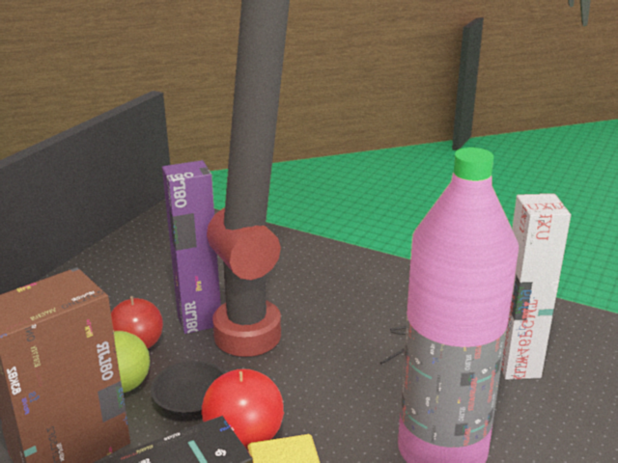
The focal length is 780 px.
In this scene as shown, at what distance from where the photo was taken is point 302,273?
104.8cm

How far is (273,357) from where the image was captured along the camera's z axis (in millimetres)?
890

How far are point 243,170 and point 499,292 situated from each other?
29.8 centimetres

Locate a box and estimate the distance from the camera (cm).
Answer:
(534, 283), 79.5 cm

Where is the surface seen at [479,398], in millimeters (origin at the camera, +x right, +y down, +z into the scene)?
(151, 148, 688)

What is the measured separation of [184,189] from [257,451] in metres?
0.293

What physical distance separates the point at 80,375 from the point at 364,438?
0.283 meters

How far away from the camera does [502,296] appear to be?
64.3 cm

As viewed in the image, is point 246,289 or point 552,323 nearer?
point 246,289

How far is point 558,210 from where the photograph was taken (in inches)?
30.09

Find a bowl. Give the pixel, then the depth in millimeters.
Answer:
(184, 386), 841 millimeters

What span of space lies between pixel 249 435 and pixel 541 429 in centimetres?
29.7

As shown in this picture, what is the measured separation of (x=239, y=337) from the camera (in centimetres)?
87.4

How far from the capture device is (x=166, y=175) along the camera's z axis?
844 mm

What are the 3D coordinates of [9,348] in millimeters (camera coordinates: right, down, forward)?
(-247, 97, 641)

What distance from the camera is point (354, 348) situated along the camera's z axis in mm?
904

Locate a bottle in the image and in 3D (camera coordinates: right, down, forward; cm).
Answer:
[457, 318], at (12.2, 7.2, 64.2)

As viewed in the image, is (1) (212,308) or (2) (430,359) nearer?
(2) (430,359)

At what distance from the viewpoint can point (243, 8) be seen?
0.740 m

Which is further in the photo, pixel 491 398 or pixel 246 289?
pixel 246 289
